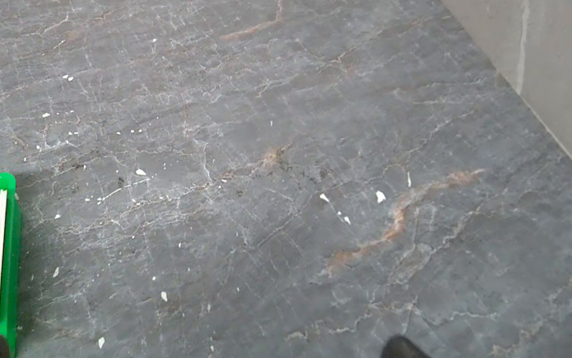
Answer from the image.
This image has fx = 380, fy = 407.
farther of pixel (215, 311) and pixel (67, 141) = pixel (67, 141)
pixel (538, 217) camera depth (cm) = 37.0
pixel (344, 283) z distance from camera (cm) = 30.8
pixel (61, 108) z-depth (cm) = 34.2
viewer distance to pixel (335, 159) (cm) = 36.6
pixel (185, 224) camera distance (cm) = 30.5
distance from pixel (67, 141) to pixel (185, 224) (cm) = 14.2
